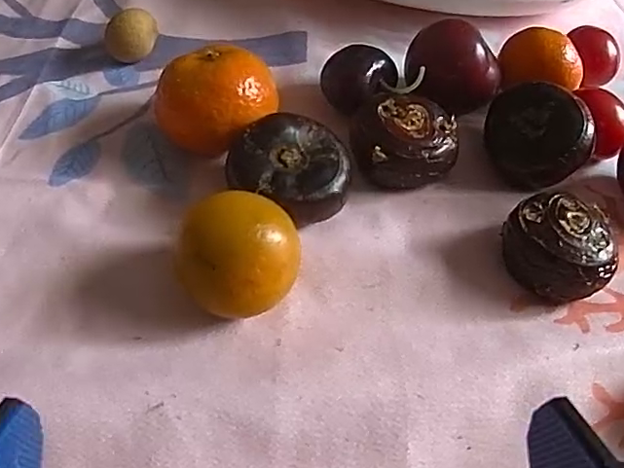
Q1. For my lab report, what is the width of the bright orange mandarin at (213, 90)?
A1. 1.7 inches.

